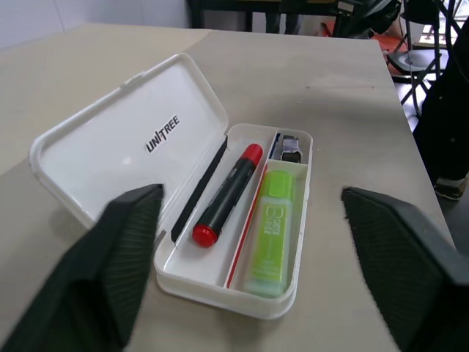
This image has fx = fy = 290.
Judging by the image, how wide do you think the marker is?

The true width of the marker is 0.018 meters.

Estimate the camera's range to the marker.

The marker is at a depth of 0.227 meters.

